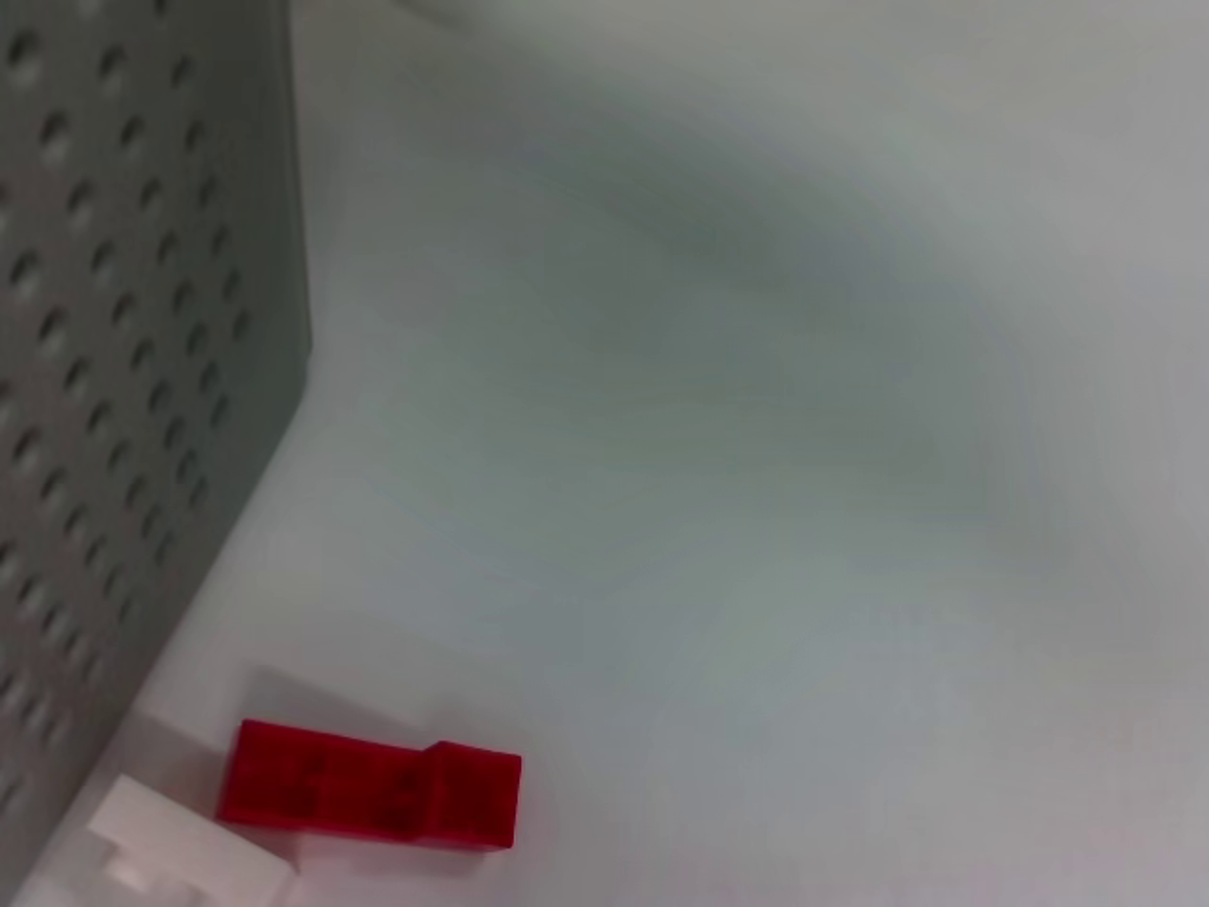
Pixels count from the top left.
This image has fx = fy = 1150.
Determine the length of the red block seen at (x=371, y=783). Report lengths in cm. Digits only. 4.8
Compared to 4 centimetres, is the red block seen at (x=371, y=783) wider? no
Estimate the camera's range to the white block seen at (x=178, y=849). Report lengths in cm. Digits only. 18.0
